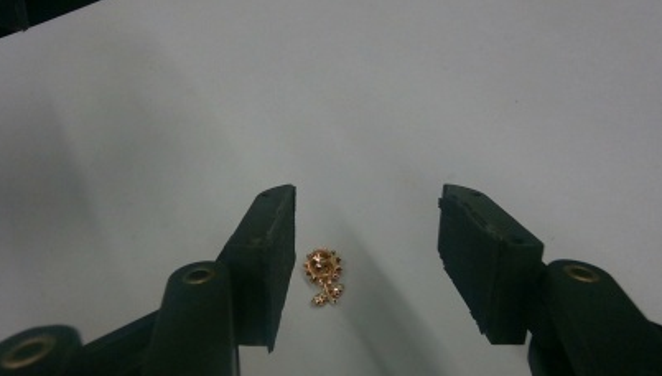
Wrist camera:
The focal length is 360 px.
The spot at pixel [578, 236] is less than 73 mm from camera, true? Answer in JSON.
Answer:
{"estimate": false}
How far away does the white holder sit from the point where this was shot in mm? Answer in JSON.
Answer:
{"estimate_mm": null}
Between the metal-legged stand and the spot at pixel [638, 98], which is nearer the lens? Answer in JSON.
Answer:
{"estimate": null}
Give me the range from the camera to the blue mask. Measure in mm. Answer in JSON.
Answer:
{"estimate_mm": null}
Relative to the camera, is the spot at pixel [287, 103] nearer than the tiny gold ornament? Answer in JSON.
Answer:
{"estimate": false}
